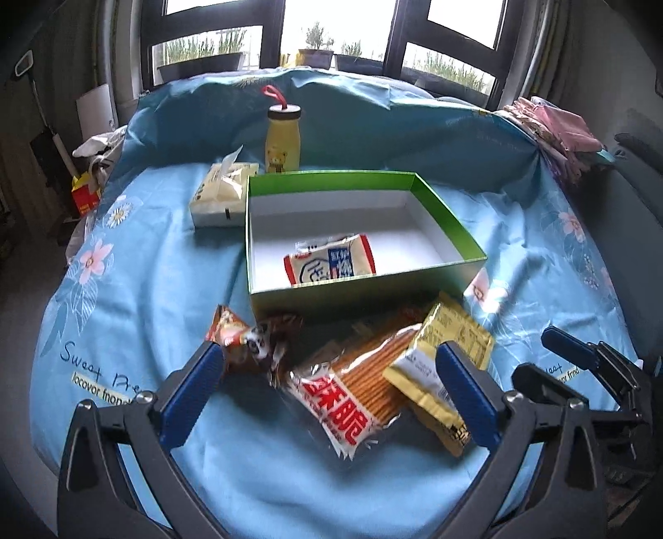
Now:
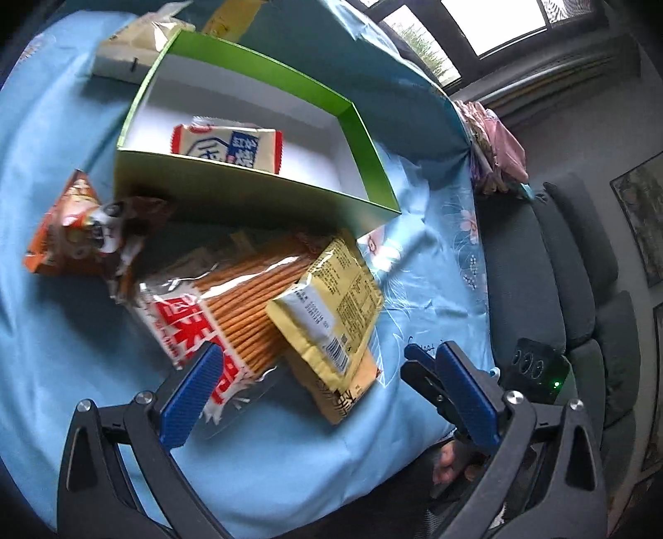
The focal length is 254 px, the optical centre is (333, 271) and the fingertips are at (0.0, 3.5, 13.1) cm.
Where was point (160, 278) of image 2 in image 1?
[303, 367]
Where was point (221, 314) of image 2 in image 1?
[352, 384]
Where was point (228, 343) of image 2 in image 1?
[359, 402]
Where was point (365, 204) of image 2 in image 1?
[455, 266]
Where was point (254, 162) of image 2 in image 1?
[353, 267]
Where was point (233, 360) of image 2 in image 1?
[363, 413]
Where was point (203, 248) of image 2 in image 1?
[332, 341]
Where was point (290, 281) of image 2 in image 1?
[402, 349]
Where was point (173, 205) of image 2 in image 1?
[302, 316]
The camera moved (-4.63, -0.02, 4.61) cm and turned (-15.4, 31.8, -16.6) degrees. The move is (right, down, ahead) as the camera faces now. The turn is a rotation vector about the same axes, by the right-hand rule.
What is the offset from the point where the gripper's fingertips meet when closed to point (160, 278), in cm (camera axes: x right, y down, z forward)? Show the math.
Match in image 1: (303, 367)
Lens distortion: too large to triangulate
Estimated depth ≈ 12.8 cm
Right of the camera ≈ -10.5 cm
Down from the camera ≈ 0.5 cm
Offset = (right, down, depth) − fingertips = (-10.5, 0.5, 12.8) − (0.0, 3.5, 13.1) = (-10.5, -3.0, -0.3) cm
Between the fingers? no
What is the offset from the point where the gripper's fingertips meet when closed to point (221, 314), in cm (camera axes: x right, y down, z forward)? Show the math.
Match in image 1: (352, 384)
Lens distortion: too large to triangulate
Estimated depth ≈ 13.8 cm
Right of the camera ≈ -6.5 cm
Down from the camera ≈ 2.6 cm
Offset = (right, down, depth) − fingertips = (-6.5, 2.6, 13.8) − (0.0, 3.5, 13.1) = (-6.5, -0.9, 0.7) cm
Between the fingers? no
